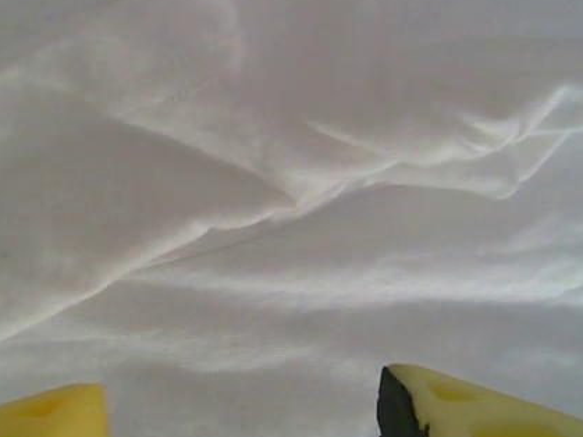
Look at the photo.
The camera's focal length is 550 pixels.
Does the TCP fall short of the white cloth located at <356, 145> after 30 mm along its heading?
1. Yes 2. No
1
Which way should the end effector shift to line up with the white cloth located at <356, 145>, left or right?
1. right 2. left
1
